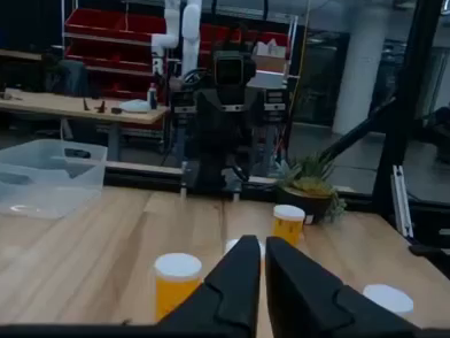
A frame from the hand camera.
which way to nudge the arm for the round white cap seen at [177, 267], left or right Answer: Left
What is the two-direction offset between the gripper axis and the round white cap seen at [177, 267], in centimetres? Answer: Left 6.5 cm / down 13.7 cm
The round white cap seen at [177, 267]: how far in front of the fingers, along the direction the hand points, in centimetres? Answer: Roughly 21.8 cm
